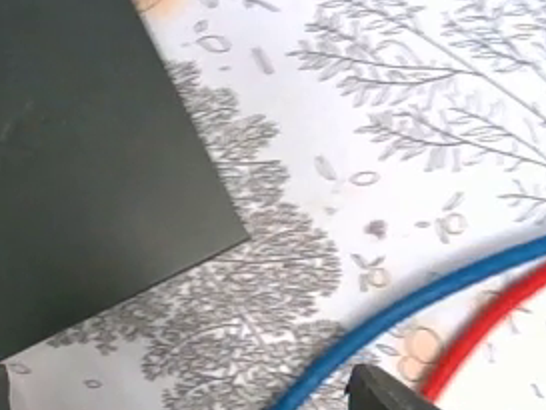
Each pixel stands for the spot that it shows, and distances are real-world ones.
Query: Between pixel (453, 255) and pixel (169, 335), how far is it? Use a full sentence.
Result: The vector from pixel (169, 335) to pixel (453, 255) has a length of 8.8 cm.
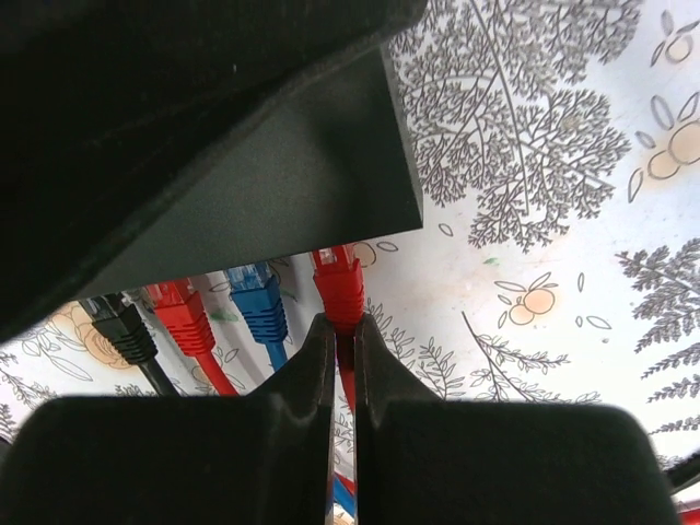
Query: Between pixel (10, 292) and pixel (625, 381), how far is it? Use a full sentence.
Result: The vector from pixel (625, 381) to pixel (10, 292) has a length of 17.9 cm.
